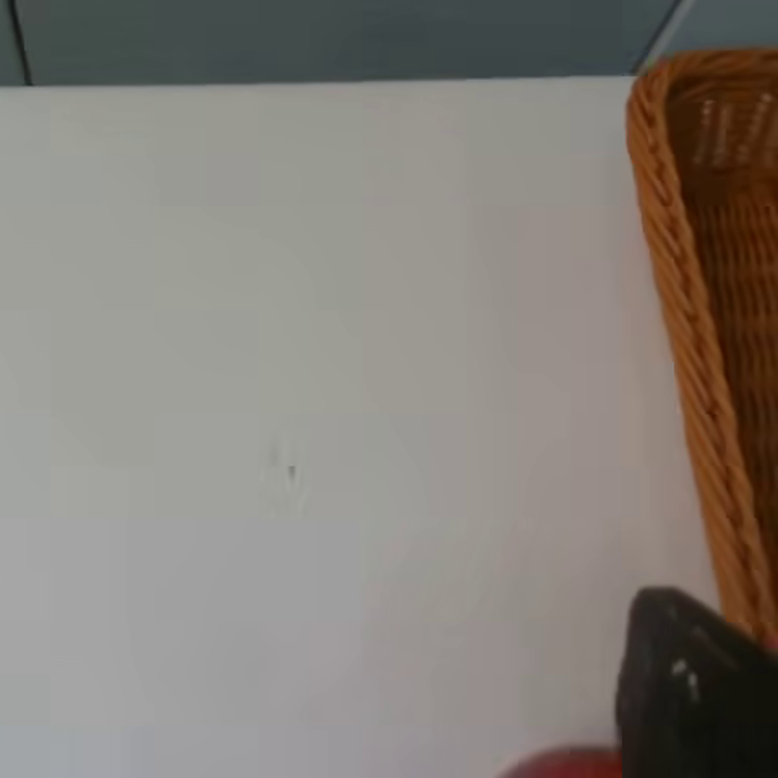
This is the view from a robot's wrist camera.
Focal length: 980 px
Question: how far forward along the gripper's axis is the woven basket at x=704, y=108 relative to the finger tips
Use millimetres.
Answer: It's 300 mm.

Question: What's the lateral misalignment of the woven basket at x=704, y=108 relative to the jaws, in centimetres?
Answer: About 17.0 cm to the right, I think.

